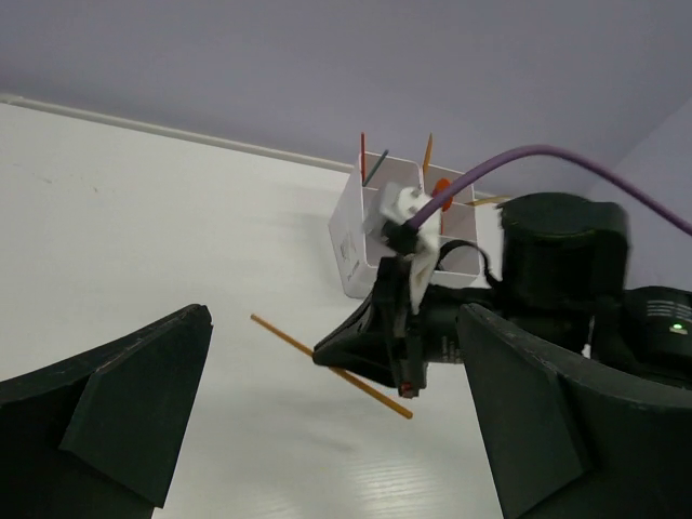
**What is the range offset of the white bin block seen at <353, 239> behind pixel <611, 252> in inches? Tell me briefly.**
Roughly 12.4 inches farther from the camera.

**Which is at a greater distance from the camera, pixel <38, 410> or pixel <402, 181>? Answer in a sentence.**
The farther one is pixel <402, 181>.

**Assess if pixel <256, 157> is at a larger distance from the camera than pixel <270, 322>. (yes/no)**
Yes.

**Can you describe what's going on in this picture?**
A black robot arm with a purple cable reaches over a white table, with its gripper at an orange-yellow stick. Behind it is a white divided container with a few colored sticks in it, next to a plain pale wall. Two dark gripper fingers show at the bottom corners of the view.

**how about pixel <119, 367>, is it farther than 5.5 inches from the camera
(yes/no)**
No.

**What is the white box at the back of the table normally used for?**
Holding and sorting small items

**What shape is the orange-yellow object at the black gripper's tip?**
It is long, thin and straight, like a rod.

